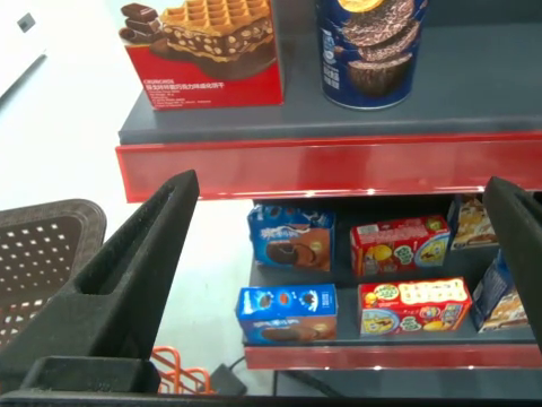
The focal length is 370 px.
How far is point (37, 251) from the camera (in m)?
0.273
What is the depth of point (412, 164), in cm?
23.1
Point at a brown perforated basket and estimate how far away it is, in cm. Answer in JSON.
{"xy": [19, 248], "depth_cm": 27.0}
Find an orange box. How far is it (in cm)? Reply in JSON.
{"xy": [405, 306], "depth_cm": 46.0}
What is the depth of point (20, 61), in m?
1.798
